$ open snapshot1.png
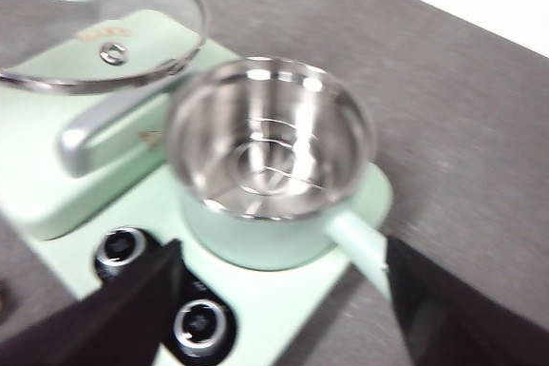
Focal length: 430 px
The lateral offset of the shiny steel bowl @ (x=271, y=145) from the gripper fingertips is 0.4 inches to the left.
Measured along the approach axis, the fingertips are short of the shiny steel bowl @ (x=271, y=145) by 9.9 inches.
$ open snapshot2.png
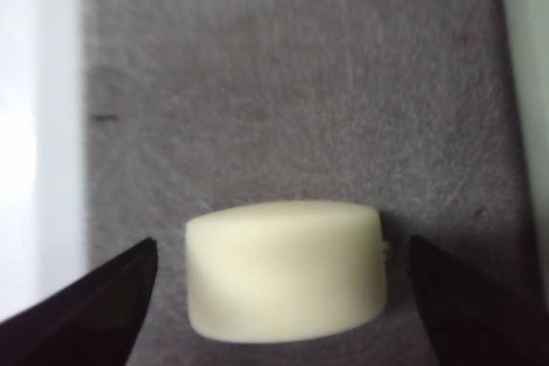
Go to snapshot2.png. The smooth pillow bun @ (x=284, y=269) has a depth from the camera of 4.5 inches.
